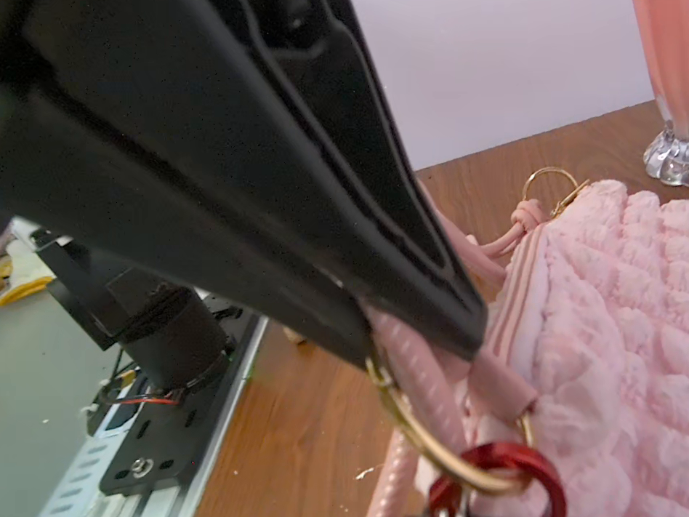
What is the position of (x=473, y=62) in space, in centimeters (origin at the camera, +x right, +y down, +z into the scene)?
(15.8, -22.0, 56.8)

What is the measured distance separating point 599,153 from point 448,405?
0.499 m

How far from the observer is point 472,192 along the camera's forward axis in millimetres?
537

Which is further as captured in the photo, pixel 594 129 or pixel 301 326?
pixel 594 129

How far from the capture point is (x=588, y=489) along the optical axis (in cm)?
11.7

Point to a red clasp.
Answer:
(518,465)

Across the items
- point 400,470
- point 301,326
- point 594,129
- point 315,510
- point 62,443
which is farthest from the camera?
point 594,129

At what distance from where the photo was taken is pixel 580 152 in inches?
20.38

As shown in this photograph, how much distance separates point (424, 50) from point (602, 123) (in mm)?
235

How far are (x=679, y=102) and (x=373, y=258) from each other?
416 millimetres

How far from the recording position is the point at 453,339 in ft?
0.315

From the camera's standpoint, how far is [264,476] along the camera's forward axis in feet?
1.105

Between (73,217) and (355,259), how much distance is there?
0.044 metres

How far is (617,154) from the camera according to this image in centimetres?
48.3

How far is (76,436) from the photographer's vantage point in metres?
0.488

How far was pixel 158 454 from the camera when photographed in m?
0.390

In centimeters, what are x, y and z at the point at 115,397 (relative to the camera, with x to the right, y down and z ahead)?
(-18.9, 11.0, 45.9)

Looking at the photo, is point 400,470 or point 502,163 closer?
point 400,470
